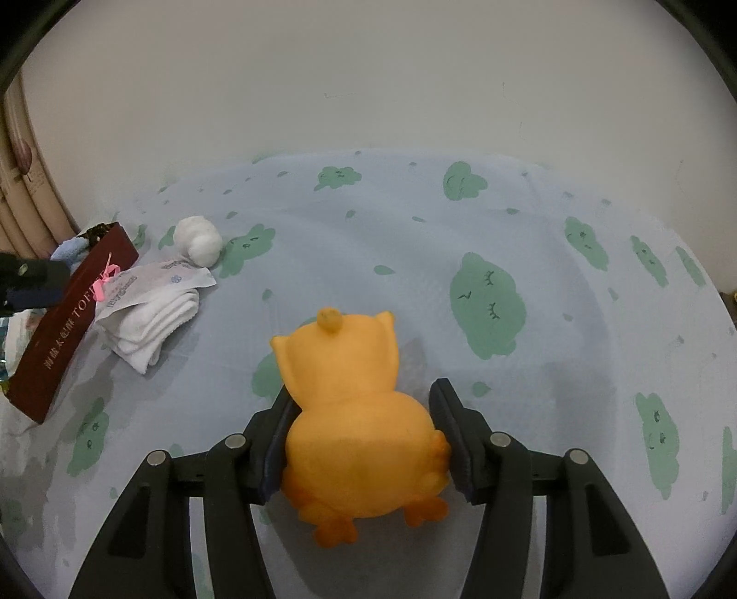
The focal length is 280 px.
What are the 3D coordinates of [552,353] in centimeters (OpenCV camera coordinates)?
(10.0, 2.2, 12.8)

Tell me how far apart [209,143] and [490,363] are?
44.7 cm

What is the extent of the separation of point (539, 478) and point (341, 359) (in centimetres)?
7.3

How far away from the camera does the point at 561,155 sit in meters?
0.241

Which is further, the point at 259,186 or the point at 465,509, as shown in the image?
the point at 259,186

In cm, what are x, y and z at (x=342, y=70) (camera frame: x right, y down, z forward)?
(-2.7, -26.9, 23.1)

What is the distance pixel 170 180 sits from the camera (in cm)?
37.6

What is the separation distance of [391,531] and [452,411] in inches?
2.23

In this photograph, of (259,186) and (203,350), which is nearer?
(203,350)

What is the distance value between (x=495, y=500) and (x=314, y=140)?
1.244ft

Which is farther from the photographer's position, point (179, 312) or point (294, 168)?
point (294, 168)

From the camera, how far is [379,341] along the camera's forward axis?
10.0 centimetres

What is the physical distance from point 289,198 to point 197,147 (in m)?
0.247

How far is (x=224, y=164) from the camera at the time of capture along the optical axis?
1.142 ft

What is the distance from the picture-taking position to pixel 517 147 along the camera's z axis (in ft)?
0.839

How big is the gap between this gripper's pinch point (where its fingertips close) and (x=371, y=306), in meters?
0.051

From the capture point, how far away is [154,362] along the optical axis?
0.145 m

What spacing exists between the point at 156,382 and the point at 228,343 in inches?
2.29

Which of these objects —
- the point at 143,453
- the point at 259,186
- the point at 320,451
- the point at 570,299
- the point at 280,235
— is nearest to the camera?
the point at 320,451

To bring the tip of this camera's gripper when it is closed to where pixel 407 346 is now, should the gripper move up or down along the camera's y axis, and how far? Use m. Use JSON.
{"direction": "up", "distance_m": 0.020}

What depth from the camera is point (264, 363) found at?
145mm

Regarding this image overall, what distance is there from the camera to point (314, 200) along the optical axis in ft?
0.797

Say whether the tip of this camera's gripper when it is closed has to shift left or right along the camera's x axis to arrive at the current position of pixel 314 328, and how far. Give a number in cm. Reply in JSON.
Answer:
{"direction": "left", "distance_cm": 1.9}

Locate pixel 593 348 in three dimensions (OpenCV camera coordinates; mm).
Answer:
(132, 20, 126)

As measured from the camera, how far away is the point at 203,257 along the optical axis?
0.193m

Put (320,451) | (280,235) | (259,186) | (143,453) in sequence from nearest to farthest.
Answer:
1. (320,451)
2. (143,453)
3. (280,235)
4. (259,186)

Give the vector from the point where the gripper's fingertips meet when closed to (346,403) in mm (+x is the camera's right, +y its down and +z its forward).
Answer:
(-7, -9, -46)
